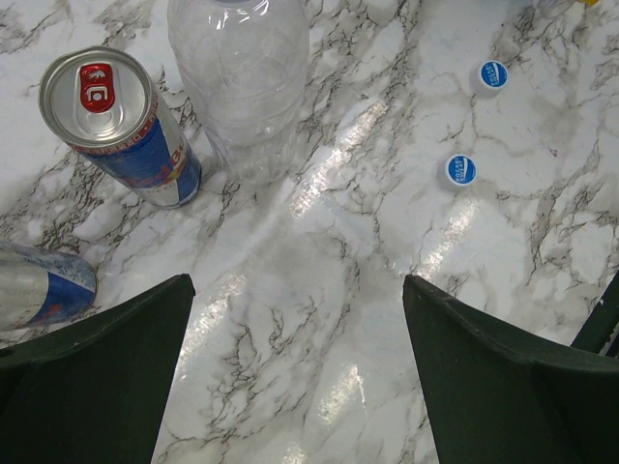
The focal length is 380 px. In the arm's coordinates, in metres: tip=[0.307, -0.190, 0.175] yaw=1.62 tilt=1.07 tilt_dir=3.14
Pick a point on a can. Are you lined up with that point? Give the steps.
Can: at (102, 103)
Where the gripper would land if lowered straight down: (287, 297)
Error right in the picture ≈ -0.091 m
Error up in the picture ≈ 0.086 m
Picture right, in the arm's axes = (cos(yaw), sin(yaw)) = (cos(1.62), sin(1.62)) = (-0.049, 0.999)
Picture up, in the arm's axes = (-sin(yaw), cos(yaw)) = (-0.999, -0.049)
Move = error right × picture right + error up × picture up = -0.091 × (-0.049, 0.999) + 0.086 × (-0.999, -0.049) = (-0.081, -0.095) m
New position = tip + move = (0.307, -0.190) + (-0.081, -0.095) = (0.226, -0.285) m
Length of the move = √((-0.081)² + (-0.095)²) = 0.125 m
Lined up (within 0.02 m)? 0.125 ≥ 0.02, so no
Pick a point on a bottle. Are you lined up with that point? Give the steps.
Bottle: at (242, 50)
Where the gripper would land if lowered straight down: (287, 297)
Error right in the picture ≈ -0.022 m
Error up in the picture ≈ 0.092 m
Picture right, in the arm's axes = (cos(yaw), sin(yaw)) = (cos(1.62), sin(1.62)) = (-0.049, 0.999)
Picture up, in the arm's axes = (-sin(yaw), cos(yaw)) = (-0.999, -0.049)
Move = error right × picture right + error up × picture up = -0.022 × (-0.049, 0.999) + 0.092 × (-0.999, -0.049) = (-0.091, -0.026) m
New position = tip + move = (0.307, -0.190) + (-0.091, -0.026) = (0.216, -0.216) m
Length of the move = √((-0.091)² + (-0.026)²) = 0.095 m
Lined up (within 0.02 m)? 0.095 ≥ 0.02, so no
